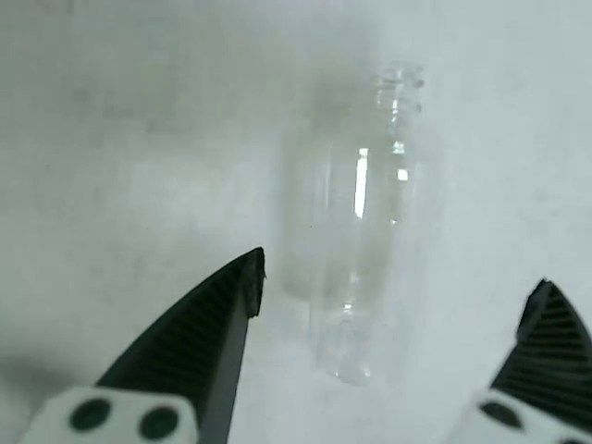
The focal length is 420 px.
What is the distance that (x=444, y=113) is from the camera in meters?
0.157

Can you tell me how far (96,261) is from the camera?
18.5cm

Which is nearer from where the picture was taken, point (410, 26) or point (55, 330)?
point (410, 26)

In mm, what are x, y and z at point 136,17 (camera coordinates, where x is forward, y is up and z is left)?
(146, 72, 58)

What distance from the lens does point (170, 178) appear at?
16.9 cm

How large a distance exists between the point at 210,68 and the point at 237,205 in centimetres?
5.4

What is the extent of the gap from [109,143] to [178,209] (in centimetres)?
3.6

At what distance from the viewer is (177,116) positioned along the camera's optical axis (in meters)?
0.159

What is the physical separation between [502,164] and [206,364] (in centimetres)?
13.4

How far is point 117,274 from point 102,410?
0.125 meters

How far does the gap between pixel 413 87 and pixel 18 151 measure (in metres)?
0.154

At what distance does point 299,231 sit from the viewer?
177 mm

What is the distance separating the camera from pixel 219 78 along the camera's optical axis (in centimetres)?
15.3

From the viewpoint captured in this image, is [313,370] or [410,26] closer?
[410,26]

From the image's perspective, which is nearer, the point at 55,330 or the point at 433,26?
the point at 433,26

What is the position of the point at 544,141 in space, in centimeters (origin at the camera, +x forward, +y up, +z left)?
(16.0, 3.1, -9.2)

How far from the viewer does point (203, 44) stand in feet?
0.489

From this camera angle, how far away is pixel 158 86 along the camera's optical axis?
155 millimetres

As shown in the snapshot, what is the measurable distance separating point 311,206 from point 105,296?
104 mm

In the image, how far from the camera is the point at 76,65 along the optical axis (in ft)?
0.502

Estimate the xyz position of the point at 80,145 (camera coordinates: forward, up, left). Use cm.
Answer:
(16.5, 3.0, 8.8)
